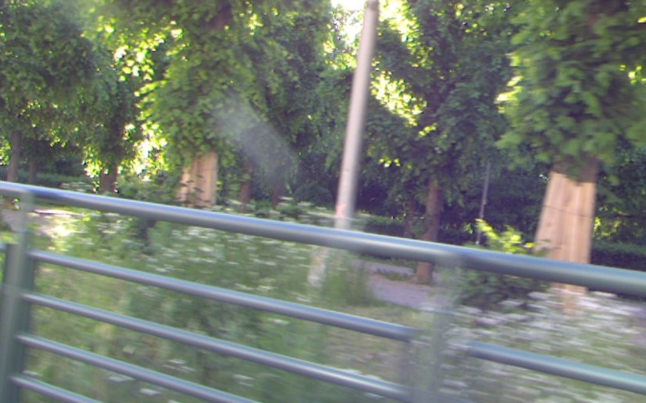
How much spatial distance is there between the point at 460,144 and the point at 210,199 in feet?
21.9

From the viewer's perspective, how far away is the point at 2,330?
21.8 feet

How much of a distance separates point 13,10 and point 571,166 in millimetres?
13008

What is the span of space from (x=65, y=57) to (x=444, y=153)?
8.25 m

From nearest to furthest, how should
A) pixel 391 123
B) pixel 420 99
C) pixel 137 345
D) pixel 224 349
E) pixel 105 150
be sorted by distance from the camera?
pixel 224 349 < pixel 137 345 < pixel 391 123 < pixel 420 99 < pixel 105 150

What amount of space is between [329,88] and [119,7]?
6.89 metres

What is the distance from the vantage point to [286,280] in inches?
211

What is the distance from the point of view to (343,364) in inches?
286

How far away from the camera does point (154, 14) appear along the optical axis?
524 inches

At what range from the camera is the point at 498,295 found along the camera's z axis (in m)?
9.39

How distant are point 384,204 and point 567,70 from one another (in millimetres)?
35470

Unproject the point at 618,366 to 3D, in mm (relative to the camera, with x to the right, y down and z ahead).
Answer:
(1213, 651, 3229)

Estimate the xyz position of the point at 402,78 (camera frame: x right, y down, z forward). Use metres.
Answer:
(1.81, -2.63, 18.39)

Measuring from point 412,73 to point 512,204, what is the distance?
17.6 m

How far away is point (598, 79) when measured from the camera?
8.94 meters

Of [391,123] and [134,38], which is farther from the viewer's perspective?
[391,123]

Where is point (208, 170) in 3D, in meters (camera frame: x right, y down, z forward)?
(-1.80, -0.46, 13.91)

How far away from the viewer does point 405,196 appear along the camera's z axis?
1143 inches

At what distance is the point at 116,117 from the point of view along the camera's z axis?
94.4 ft

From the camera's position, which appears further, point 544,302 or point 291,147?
point 291,147

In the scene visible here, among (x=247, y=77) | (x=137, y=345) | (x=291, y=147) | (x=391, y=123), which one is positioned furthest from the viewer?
(x=291, y=147)

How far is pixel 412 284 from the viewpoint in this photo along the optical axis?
62.3 ft

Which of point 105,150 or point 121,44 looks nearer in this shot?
point 121,44
